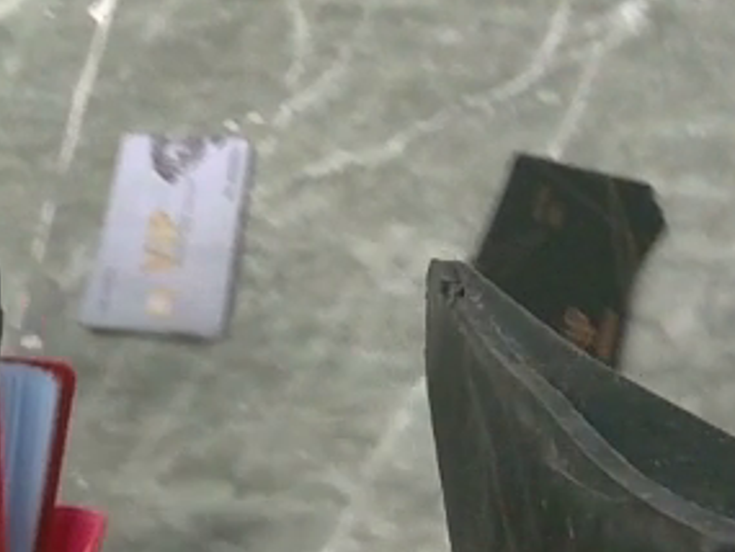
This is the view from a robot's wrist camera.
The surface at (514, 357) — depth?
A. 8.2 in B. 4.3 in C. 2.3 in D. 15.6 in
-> B
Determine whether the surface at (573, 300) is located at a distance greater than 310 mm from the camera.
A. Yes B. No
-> A
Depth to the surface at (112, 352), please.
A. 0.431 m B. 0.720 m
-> A
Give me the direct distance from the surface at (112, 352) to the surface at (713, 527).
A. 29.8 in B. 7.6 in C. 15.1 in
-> C
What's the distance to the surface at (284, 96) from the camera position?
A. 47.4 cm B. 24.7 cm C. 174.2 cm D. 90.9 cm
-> A
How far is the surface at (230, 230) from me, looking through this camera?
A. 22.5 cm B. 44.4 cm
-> B
